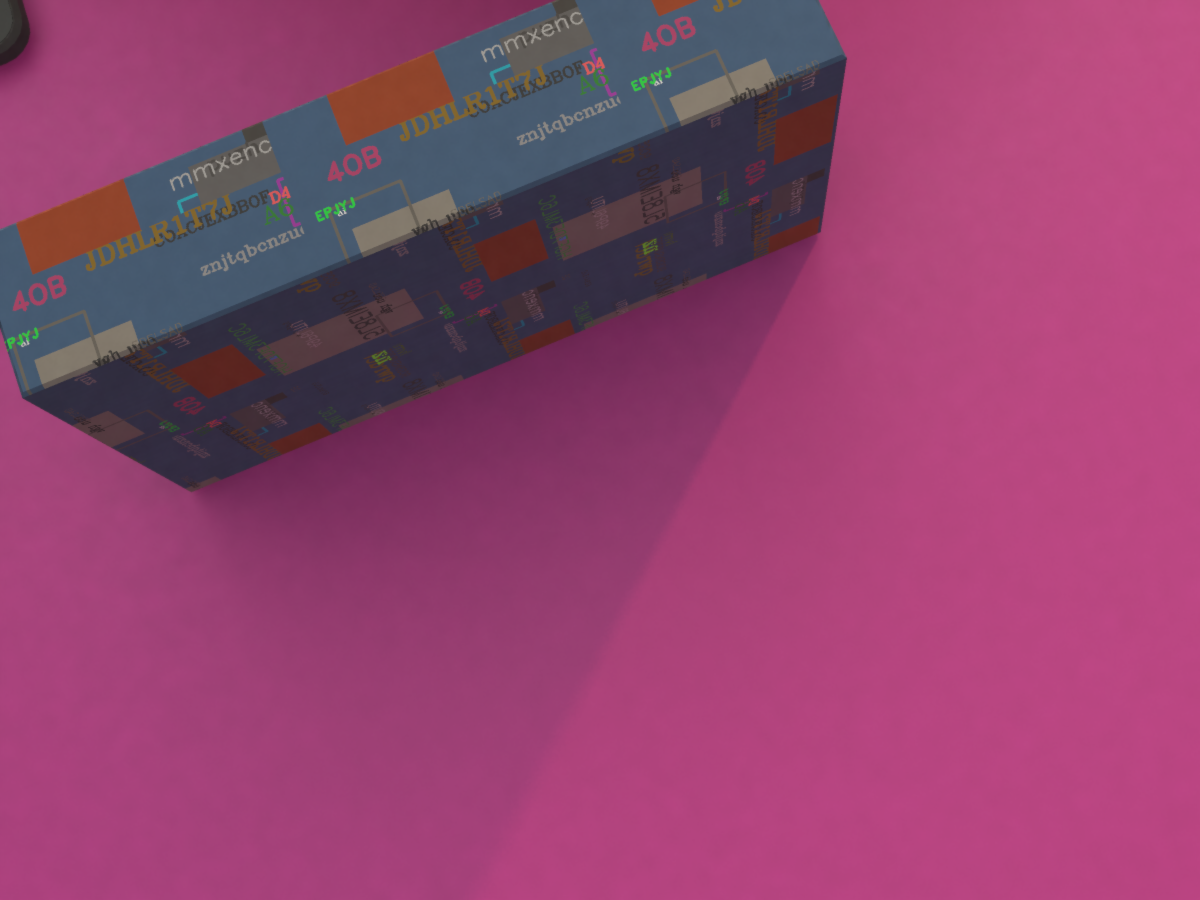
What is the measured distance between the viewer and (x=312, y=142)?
0.308m

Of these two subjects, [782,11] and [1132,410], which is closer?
[782,11]

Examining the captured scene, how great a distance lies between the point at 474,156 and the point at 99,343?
8.4cm

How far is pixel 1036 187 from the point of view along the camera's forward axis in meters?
0.395

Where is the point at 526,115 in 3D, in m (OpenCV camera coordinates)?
(-0.015, -0.067, 0.305)

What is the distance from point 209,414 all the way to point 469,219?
8.7cm

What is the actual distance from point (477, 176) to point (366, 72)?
0.132 meters

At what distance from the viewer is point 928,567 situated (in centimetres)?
37.5

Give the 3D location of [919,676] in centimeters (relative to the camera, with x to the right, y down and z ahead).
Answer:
(7.8, 5.5, 37.0)

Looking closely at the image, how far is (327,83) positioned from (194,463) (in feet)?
0.381

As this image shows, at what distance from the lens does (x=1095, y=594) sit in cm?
37.0

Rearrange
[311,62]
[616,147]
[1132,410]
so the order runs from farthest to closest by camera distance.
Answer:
1. [311,62]
2. [1132,410]
3. [616,147]

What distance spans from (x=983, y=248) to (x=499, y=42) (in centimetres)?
14.9

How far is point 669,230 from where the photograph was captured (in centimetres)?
35.3

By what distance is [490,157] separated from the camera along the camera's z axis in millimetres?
304

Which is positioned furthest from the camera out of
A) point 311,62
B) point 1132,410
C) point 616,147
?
point 311,62

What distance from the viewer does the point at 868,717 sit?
1.209 ft

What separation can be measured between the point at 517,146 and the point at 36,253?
0.329ft

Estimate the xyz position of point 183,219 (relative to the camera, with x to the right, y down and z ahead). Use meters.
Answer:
(-0.084, -0.047, 0.306)

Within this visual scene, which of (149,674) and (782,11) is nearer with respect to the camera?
(782,11)

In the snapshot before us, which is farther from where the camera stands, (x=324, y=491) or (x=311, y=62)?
(x=311, y=62)

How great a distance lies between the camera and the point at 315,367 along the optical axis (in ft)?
1.139

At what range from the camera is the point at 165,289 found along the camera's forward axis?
303 millimetres
